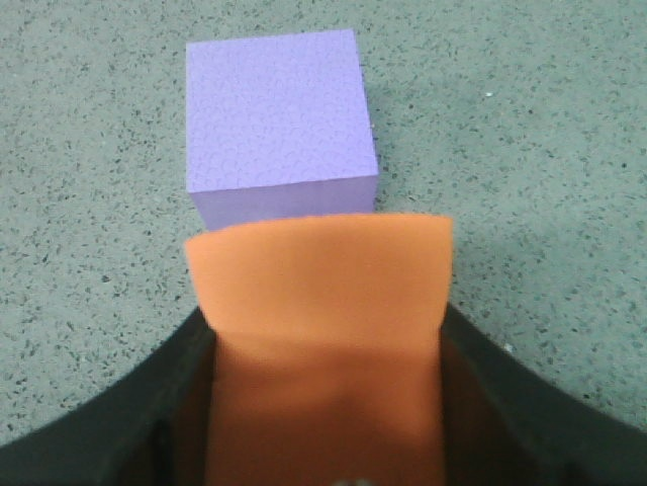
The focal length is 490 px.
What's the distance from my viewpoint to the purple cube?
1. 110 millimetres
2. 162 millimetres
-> 2.
